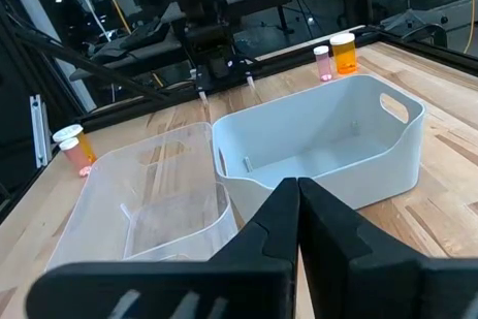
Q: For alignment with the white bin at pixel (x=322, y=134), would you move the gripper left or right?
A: right
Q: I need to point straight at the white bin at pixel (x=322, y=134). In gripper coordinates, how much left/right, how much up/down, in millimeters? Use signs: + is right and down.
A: [55, 93]
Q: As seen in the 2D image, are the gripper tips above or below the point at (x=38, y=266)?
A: above
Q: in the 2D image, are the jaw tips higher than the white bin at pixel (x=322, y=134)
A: no
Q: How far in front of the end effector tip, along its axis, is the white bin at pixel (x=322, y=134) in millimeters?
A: 300
